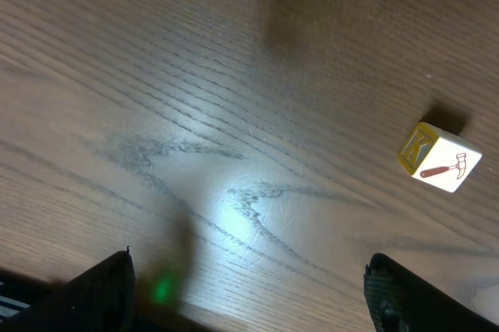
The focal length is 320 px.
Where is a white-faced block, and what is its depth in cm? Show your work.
Position in the image: (438, 158)
Opposite edges: (426, 182), (450, 134)
Size in the image = sqrt((450 - 426)**2 + (182 - 134)**2) = 54 px
True size ~ 3.2 cm
Distance = focal length * true size / size in the image = 320 * 3.2 / 54 = 19.0 cm
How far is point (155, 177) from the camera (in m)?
0.24
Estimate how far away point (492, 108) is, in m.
0.20
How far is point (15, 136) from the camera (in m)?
0.23
